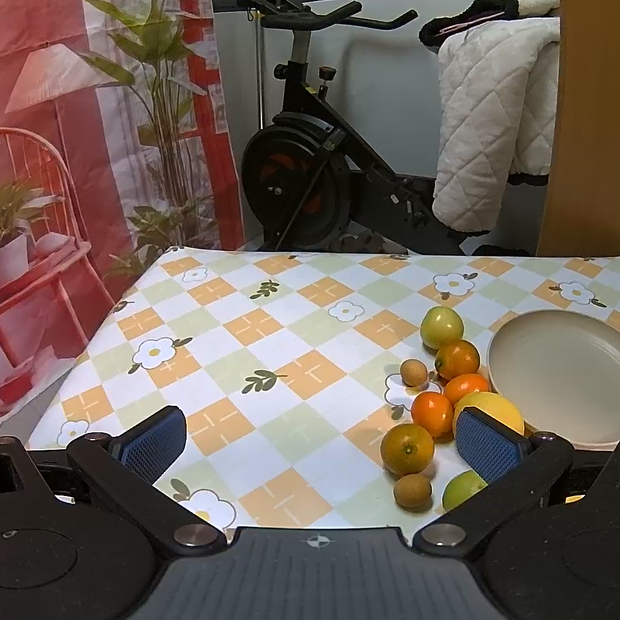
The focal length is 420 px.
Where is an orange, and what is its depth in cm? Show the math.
Pixel: (456, 358)
Endpoints: (434, 364), (478, 353)
Span in pixels = √((478 − 434)² + (364 − 353)²) = 45 px
True span ≈ 4.3 cm
Depth = focal length × true span ÷ span in pixels = 420 × 4.3 ÷ 45 = 40.1 cm
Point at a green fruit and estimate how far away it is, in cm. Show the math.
Pixel: (440, 328)
Endpoints: (420, 334), (460, 317)
Span in pixels = √((460 − 420)² + (334 − 317)²) = 43 px
True span ≈ 4.5 cm
Depth = focal length × true span ÷ span in pixels = 420 × 4.5 ÷ 43 = 44.0 cm
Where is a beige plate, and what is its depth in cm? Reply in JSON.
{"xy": [578, 381], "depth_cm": 37.1}
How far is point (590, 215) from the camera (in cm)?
64.4
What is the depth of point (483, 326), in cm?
46.7
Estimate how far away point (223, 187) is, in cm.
116.2
